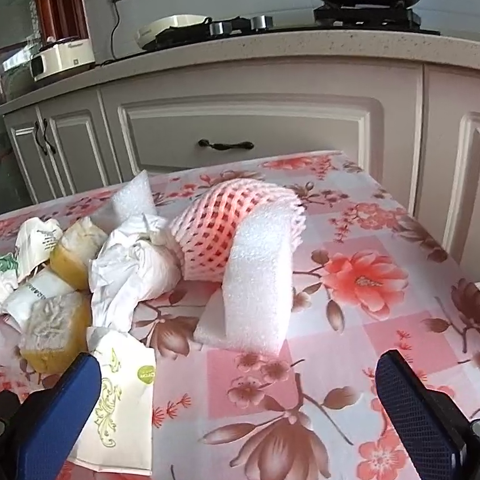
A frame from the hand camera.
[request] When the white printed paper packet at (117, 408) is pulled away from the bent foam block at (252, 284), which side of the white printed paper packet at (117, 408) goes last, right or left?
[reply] right
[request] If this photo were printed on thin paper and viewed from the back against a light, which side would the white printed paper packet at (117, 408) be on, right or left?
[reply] right
